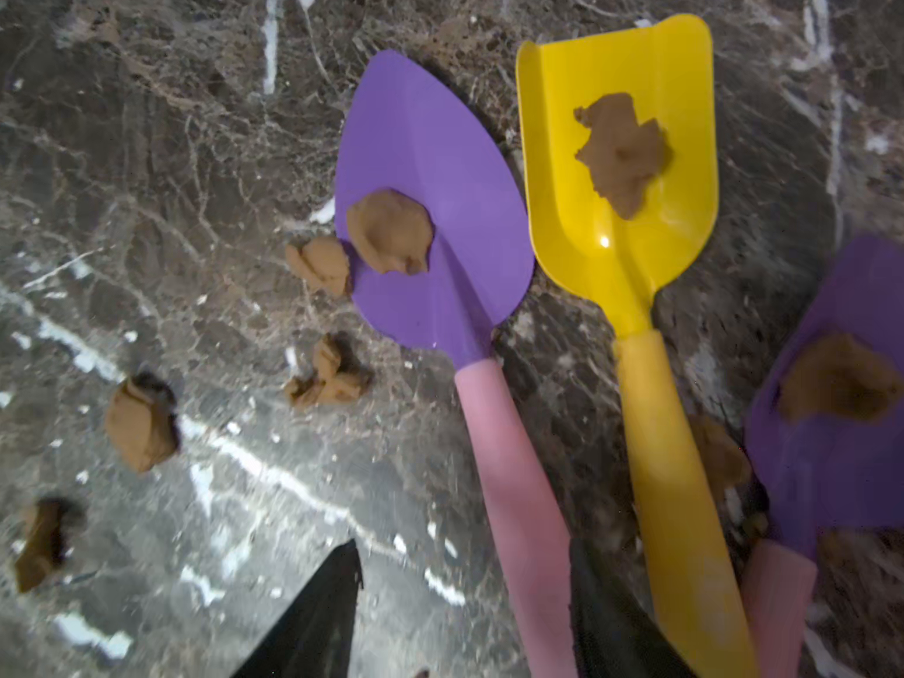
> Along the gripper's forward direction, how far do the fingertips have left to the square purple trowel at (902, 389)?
Measured along the approach axis, the fingertips are short of the square purple trowel at (902, 389) by 47 mm.
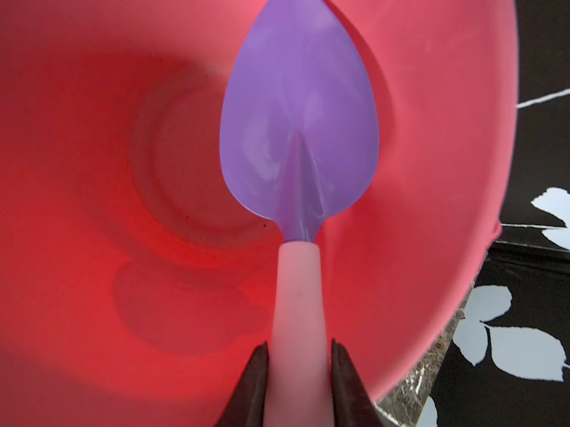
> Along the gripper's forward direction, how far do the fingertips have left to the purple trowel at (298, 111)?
Measured along the approach axis, the fingertips are short of the purple trowel at (298, 111) by 59 mm.
